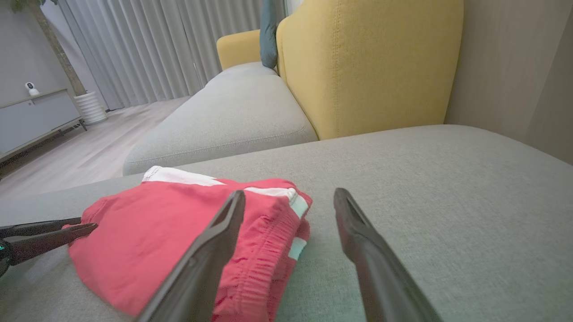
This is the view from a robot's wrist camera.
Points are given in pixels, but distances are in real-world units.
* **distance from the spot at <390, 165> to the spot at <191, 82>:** 150.1 in
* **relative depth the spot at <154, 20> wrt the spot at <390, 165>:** 104.3 in
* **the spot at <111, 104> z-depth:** 134.6 in
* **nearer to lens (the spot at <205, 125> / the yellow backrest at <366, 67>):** the yellow backrest at <366, 67>
